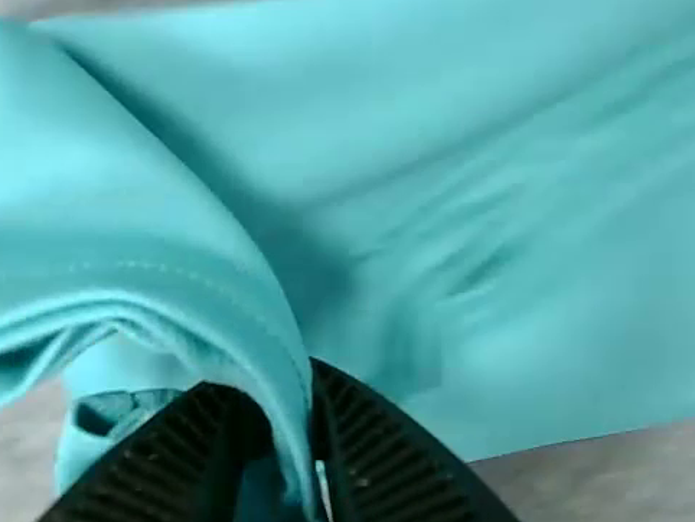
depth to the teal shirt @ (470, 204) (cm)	17
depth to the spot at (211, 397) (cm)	11
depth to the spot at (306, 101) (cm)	16
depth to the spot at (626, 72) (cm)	17
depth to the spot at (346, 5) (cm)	16
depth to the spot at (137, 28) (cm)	16
